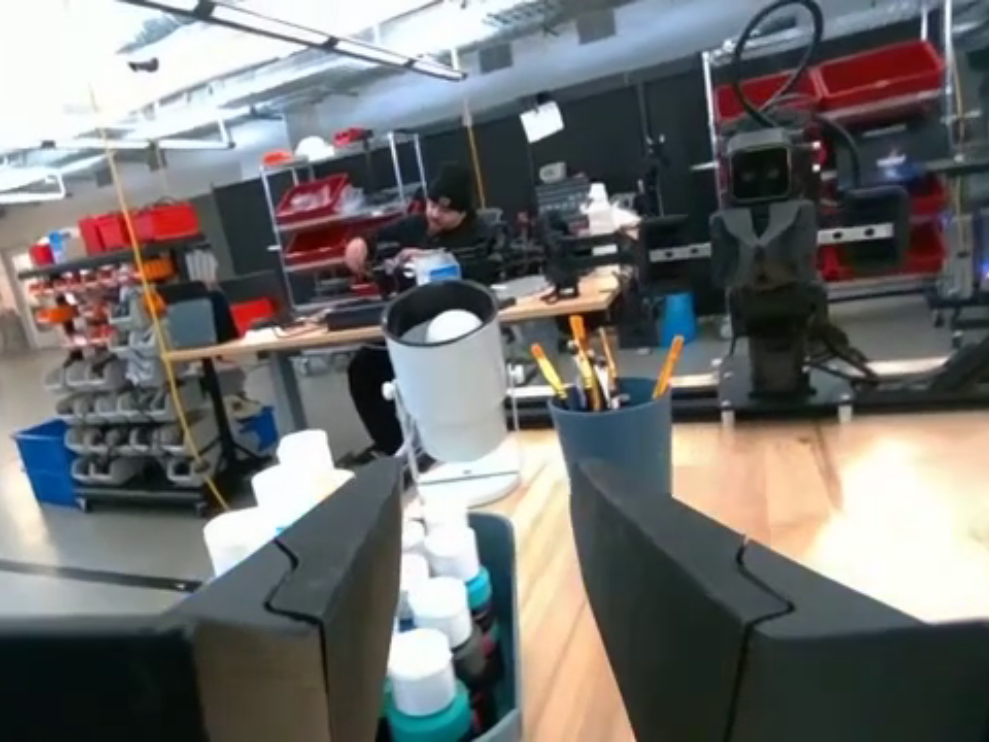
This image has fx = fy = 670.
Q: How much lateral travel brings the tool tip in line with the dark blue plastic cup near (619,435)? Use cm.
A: About 11.5cm to the right.
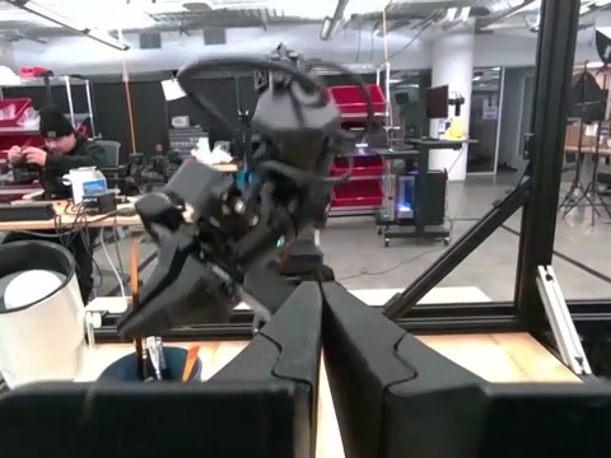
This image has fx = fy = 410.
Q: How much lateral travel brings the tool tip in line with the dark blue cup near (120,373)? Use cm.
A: About 15.5cm to the left.
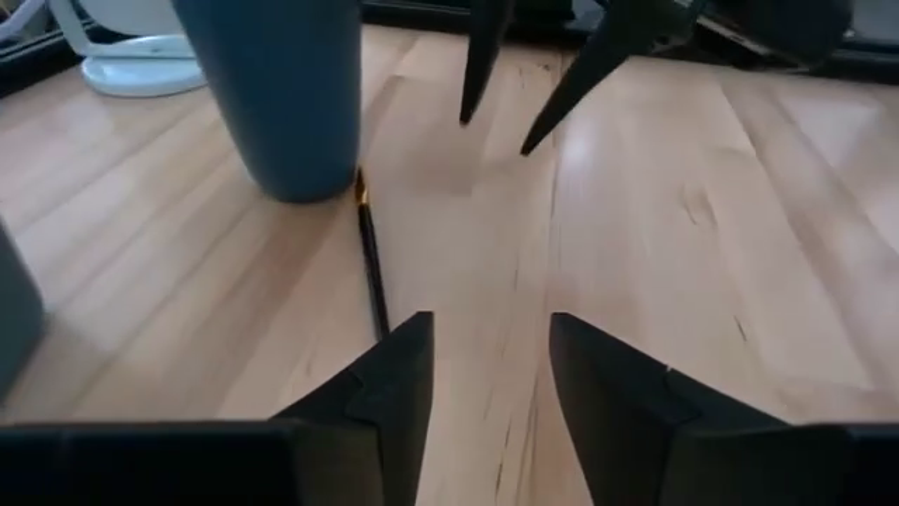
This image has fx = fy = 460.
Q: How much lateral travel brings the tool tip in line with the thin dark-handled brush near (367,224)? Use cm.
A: About 5.5cm to the left.
